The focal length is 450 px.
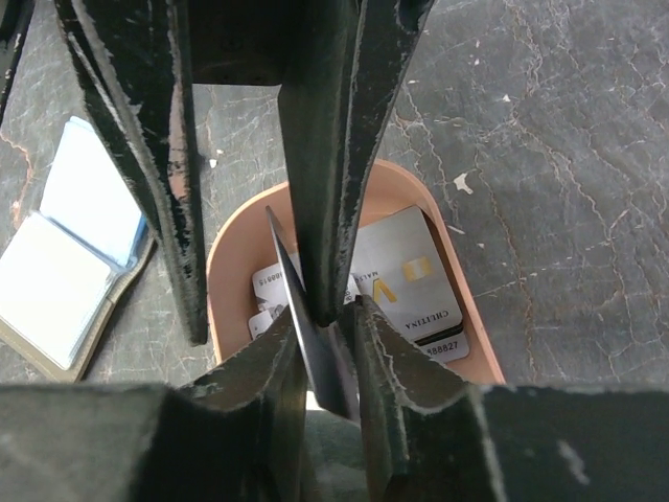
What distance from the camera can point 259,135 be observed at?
0.849 feet

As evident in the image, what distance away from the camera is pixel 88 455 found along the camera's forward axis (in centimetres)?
3.0

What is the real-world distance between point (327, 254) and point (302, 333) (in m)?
0.021

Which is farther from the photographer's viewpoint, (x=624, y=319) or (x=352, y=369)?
(x=624, y=319)

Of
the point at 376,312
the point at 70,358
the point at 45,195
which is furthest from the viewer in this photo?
the point at 45,195

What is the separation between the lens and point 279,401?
7.0 centimetres

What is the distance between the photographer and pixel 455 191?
209 millimetres

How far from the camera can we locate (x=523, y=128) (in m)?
0.206

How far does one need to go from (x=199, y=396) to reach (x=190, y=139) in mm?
50

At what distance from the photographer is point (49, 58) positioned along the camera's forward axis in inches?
13.98

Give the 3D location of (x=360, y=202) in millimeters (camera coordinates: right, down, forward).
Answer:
(6, -12, 111)

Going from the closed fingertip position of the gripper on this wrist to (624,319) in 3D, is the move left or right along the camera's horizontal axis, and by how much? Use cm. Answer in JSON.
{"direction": "right", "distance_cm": 11.2}

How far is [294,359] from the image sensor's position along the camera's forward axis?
0.093 m

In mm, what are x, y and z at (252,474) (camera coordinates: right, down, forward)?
(-10, 28, 57)

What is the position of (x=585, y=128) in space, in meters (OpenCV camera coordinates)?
(0.110, -0.054, 0.196)

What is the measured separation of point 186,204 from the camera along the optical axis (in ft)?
0.310

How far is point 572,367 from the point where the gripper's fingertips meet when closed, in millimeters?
100

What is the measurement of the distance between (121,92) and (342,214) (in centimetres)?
5.3

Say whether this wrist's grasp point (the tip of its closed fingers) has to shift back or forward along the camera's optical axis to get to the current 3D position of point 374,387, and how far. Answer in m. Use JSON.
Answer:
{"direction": "back", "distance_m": 0.072}

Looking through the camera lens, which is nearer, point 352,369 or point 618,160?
point 352,369

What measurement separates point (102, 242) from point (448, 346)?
0.206m

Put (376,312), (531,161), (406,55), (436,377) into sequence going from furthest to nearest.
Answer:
(531,161) → (376,312) → (406,55) → (436,377)

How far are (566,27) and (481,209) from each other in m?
0.098

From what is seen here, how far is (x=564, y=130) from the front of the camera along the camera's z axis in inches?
7.82

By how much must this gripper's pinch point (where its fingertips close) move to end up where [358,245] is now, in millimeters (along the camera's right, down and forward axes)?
(11, -20, 52)

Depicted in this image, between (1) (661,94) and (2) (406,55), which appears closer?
(2) (406,55)

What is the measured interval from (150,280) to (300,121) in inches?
6.81
